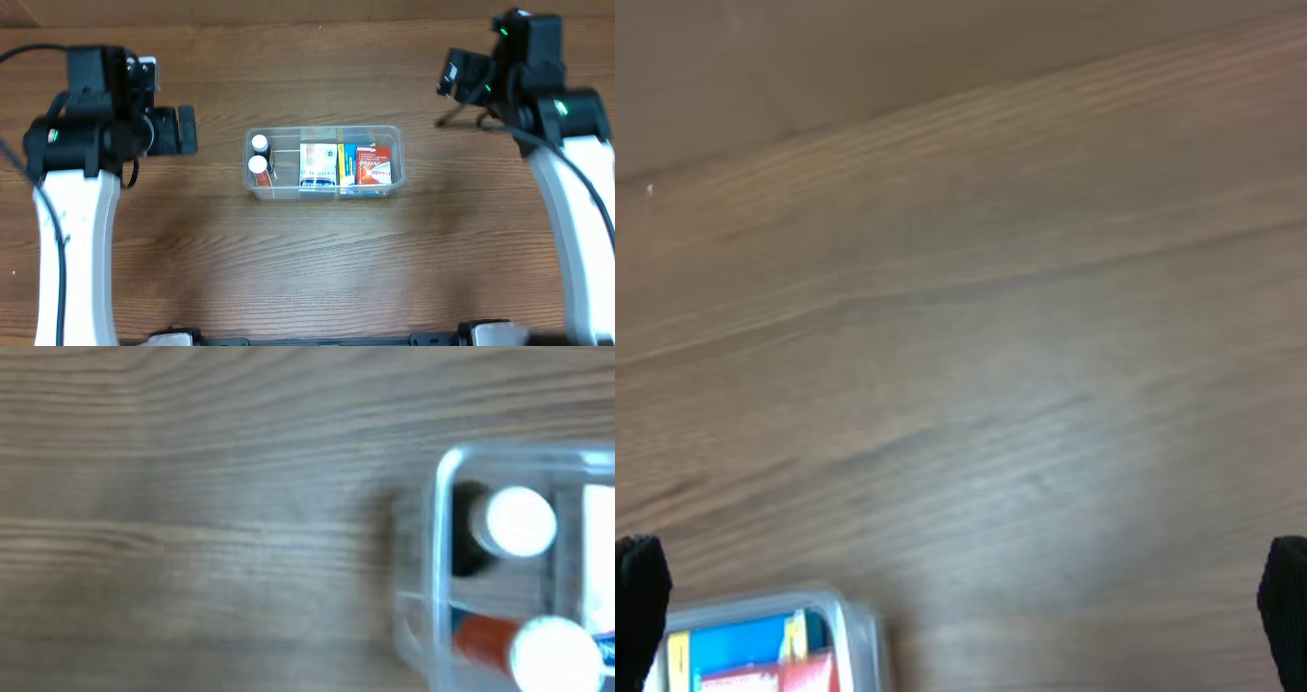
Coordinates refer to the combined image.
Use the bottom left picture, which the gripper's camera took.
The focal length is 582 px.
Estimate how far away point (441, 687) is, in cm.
25.9
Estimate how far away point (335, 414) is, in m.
0.372
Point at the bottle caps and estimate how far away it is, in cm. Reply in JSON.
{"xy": [522, 521], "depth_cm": 25.2}
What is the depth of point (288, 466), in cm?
36.9
